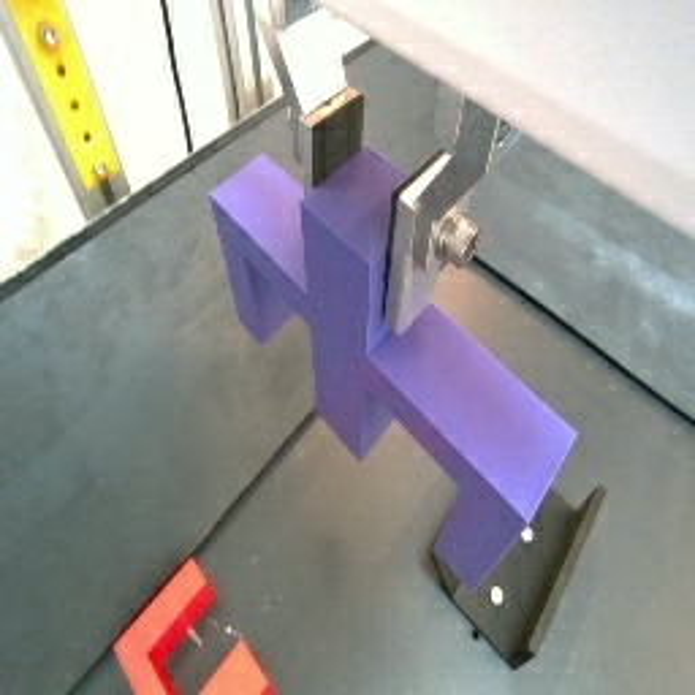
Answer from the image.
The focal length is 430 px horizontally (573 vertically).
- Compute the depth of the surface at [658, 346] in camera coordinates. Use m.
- 0.428 meters
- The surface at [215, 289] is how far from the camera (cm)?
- 37.2 centimeters
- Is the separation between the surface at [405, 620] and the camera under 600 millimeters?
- yes
